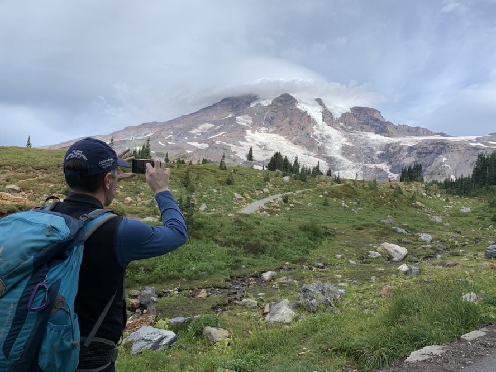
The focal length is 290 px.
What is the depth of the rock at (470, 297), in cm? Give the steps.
Opposite edges: (462, 297), (478, 297)
Actual span ≈ 28.9 cm
Span in pixels = 478 - 462 = 16 px
Depth = focal length · actual span / span in pixels = 290 · 28.9 / 16 = 523.8 cm
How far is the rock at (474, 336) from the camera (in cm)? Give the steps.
Opposite edges: (460, 340), (485, 330)
Actual span ≈ 37.7 cm
Span in pixels = √((485 - 460)² + (340 - 330)²) = 27 px
Depth = focal length · actual span / span in pixels = 290 · 37.7 / 27 = 404.9 cm
